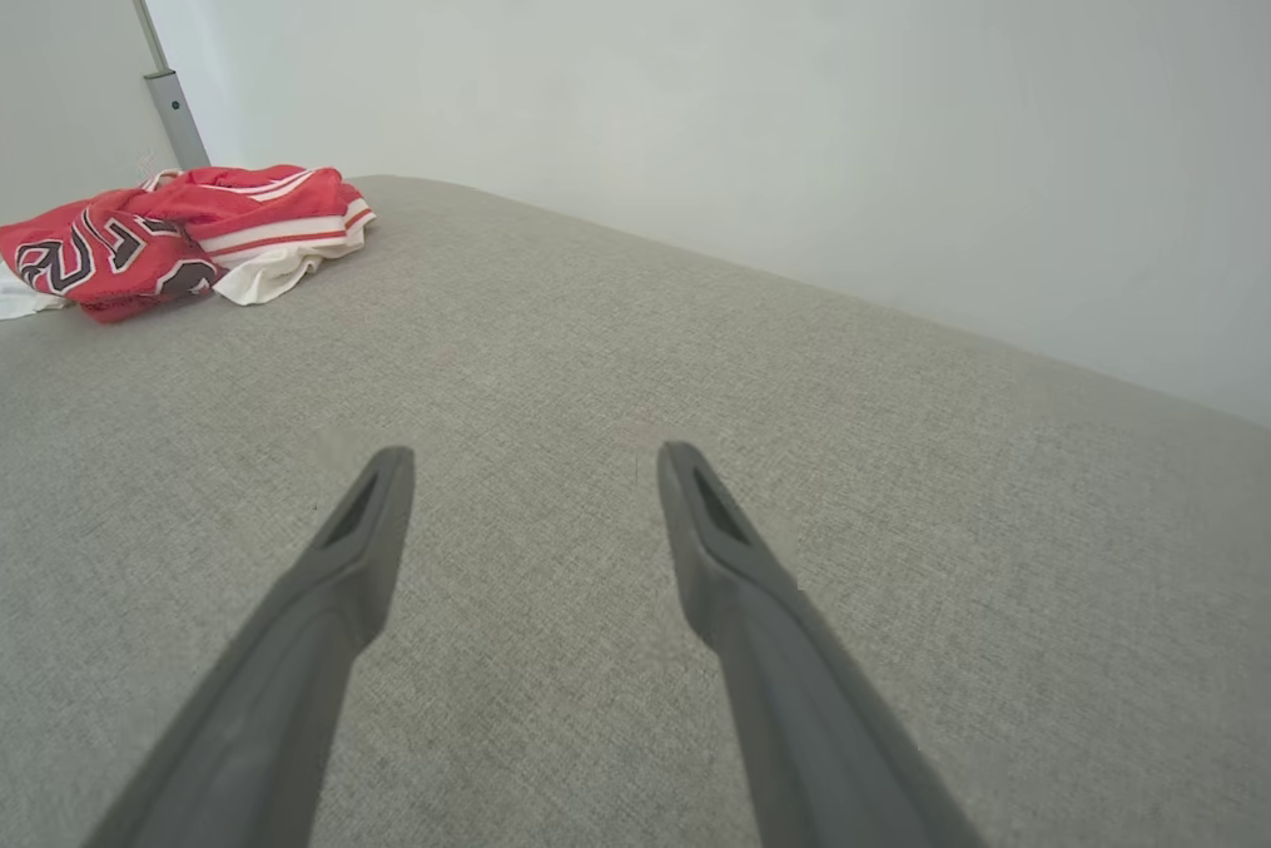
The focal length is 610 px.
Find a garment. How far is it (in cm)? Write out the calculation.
Pixel: (214, 228)
Opposite edges: (6, 263), (373, 216)
Apparent size = √((373 − 6)² + (263 − 216)²) = 370 px
True size ≈ 20.8 cm
Depth = focal length × true size / apparent size = 610 × 20.8 / 370 = 34.3 cm
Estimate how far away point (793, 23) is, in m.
0.416
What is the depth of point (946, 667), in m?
0.161
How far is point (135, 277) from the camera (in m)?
0.325
